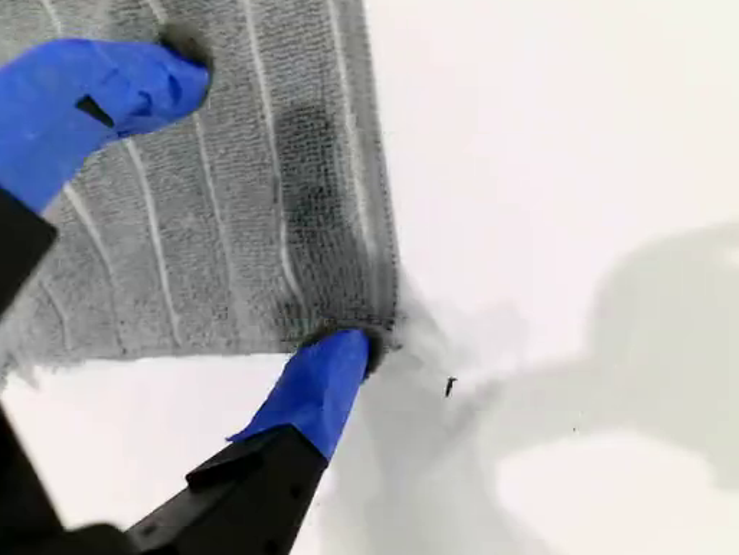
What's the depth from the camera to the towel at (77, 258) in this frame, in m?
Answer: The towel at (77, 258) sits about 0.191 m away.
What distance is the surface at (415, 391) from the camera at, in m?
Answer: Somewhere near 0.174 m.
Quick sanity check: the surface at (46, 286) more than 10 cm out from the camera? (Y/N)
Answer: Y
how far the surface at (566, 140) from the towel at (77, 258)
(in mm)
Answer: 138 mm
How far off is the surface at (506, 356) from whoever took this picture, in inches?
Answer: The surface at (506, 356) sits about 6.3 in away.
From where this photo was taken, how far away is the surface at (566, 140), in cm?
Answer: Close to 13.8 cm.
